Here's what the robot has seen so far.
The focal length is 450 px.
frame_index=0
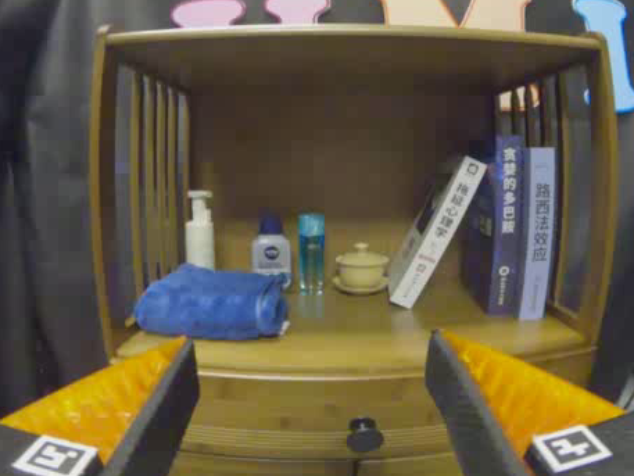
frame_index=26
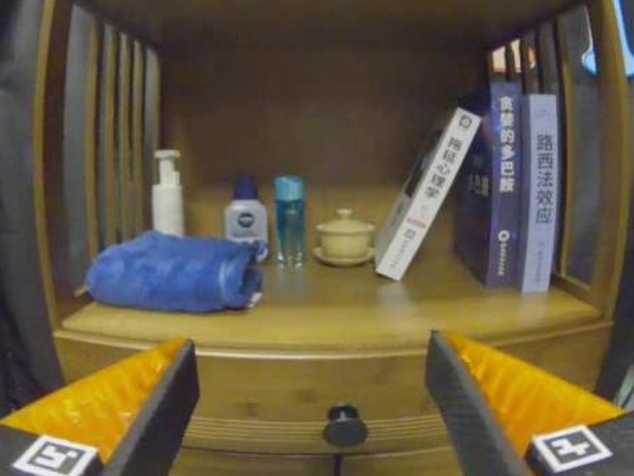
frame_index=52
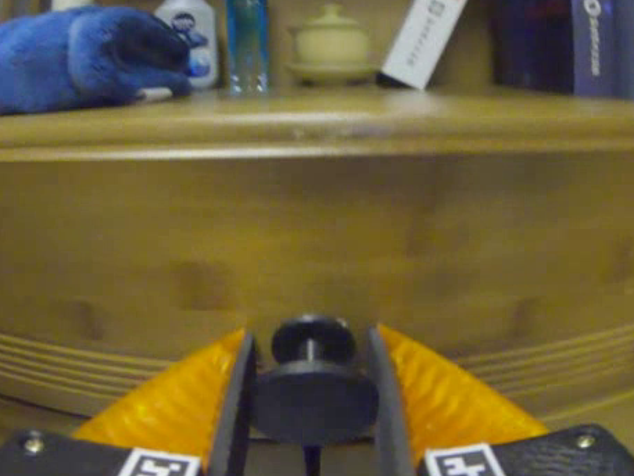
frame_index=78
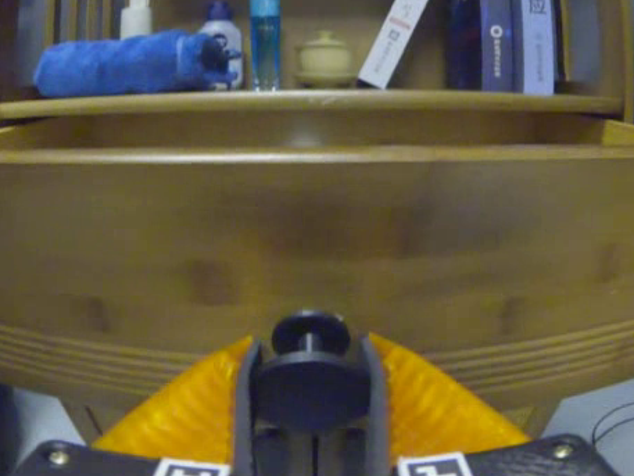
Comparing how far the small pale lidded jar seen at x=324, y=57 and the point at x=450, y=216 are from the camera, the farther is the small pale lidded jar seen at x=324, y=57.
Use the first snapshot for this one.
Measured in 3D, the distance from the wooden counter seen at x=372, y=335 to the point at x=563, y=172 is 327 mm.
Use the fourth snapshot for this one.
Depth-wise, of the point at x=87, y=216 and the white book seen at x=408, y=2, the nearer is the point at x=87, y=216.
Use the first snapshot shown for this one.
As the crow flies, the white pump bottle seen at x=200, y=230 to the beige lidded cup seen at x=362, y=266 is 247 mm.
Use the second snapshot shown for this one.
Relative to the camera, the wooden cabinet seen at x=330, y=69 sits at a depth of 655 mm.
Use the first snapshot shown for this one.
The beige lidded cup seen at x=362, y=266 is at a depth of 673 mm.
